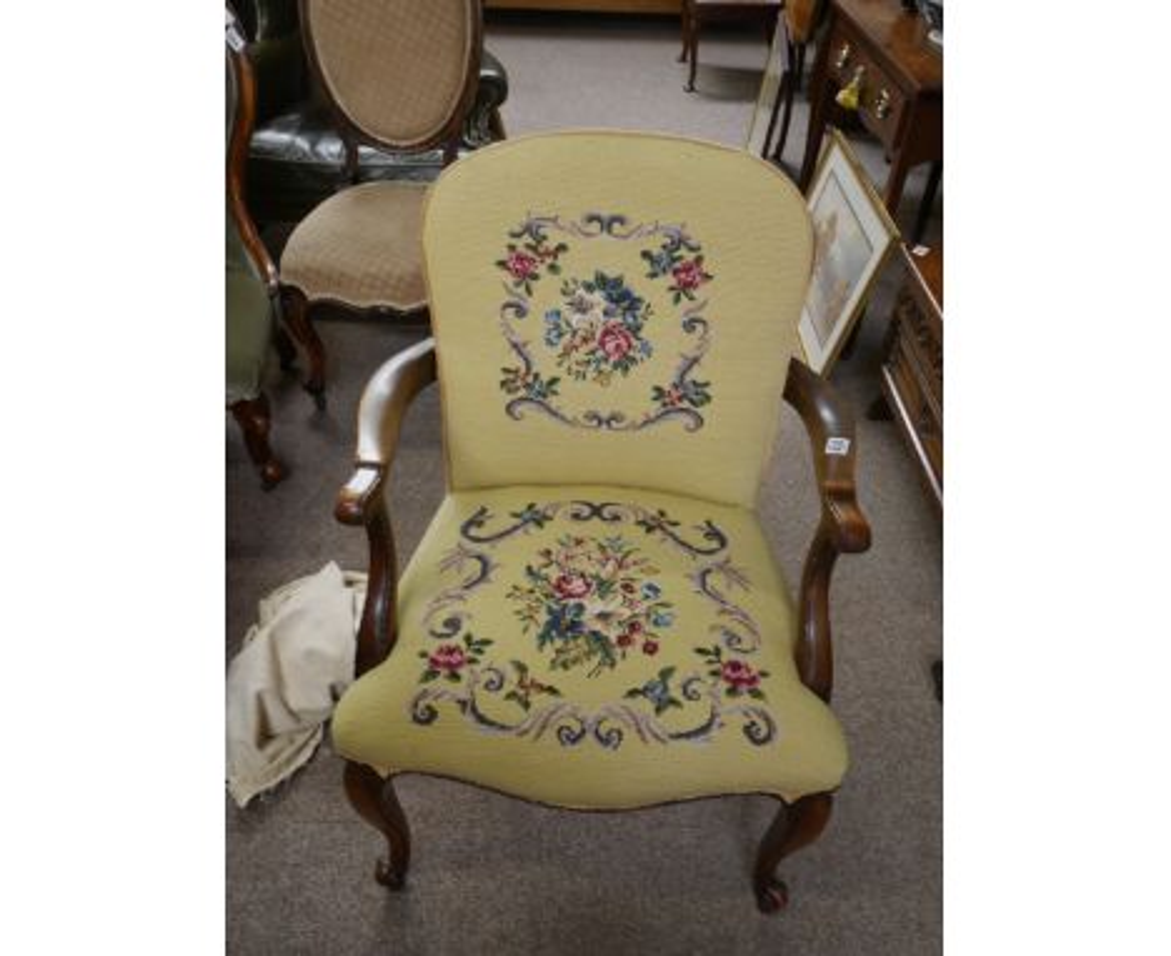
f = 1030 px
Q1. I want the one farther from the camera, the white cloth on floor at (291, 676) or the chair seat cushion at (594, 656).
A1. The white cloth on floor.

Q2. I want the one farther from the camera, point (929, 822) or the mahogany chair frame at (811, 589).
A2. Point (929, 822).

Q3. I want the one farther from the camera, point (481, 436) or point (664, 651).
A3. Point (481, 436).

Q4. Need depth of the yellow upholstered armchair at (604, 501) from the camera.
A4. 148 centimeters.

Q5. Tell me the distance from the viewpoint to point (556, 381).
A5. 146 centimeters, roughly.

